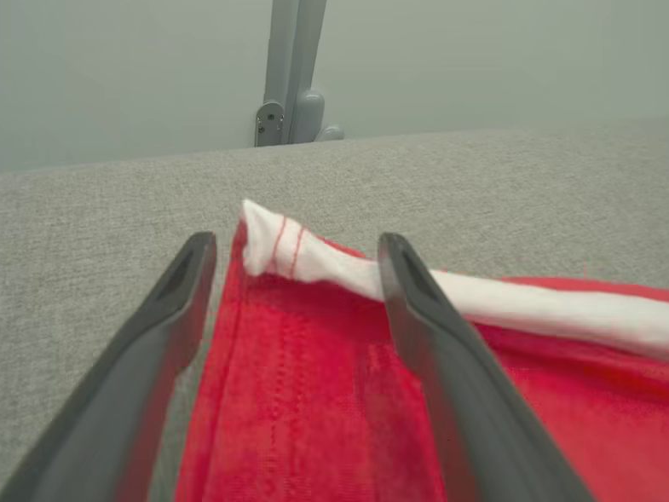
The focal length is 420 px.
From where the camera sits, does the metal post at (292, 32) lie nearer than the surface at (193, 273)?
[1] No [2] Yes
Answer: [1] No
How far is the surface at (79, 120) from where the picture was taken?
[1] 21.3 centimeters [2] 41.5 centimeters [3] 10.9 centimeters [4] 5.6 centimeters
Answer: [2] 41.5 centimeters
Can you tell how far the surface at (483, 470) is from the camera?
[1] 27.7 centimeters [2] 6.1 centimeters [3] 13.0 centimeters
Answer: [2] 6.1 centimeters
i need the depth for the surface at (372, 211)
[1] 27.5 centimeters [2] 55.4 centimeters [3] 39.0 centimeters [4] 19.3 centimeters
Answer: [4] 19.3 centimeters
